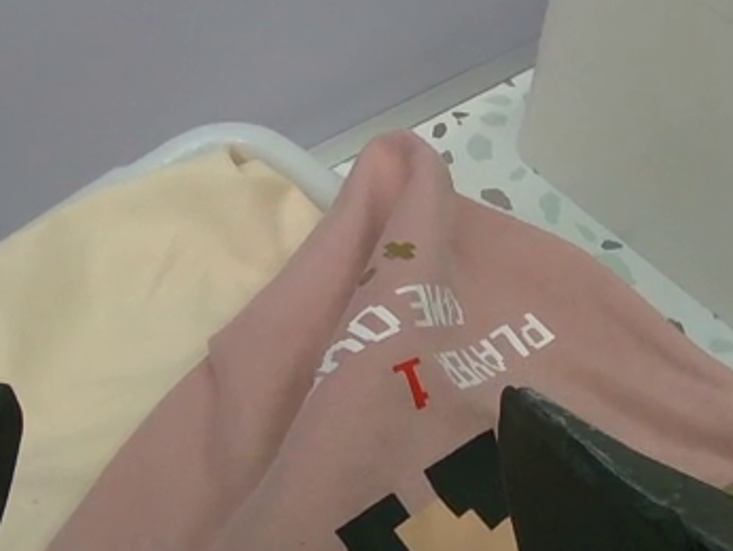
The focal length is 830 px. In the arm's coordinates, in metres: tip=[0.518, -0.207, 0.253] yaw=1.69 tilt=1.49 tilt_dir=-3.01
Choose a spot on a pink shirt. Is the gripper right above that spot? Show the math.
Pink shirt: at (458, 458)
Going straight down, the gripper lands at: (280, 498)
Gap right in the picture ≈ 0.043 m
Gap up in the picture ≈ 0.019 m
Picture right, in the arm's axes = (cos(yaw), sin(yaw)) = (cos(1.69), sin(1.69)) = (-0.119, 0.993)
Picture up, in the arm's axes = (-sin(yaw), cos(yaw)) = (-0.993, -0.119)
Move = gap right * picture right + gap up * picture up = 0.043 * (-0.119, 0.993) + 0.019 * (-0.993, -0.119) = (-0.024, 0.040) m
New position = tip + move = (0.518, -0.207) + (-0.024, 0.040) = (0.494, -0.167) m
Length of the move = sqrt((-0.024)^2 + 0.040^2) = 0.047 m
Lined up (within 0.02 m)? 0.047 >= 0.02, so no
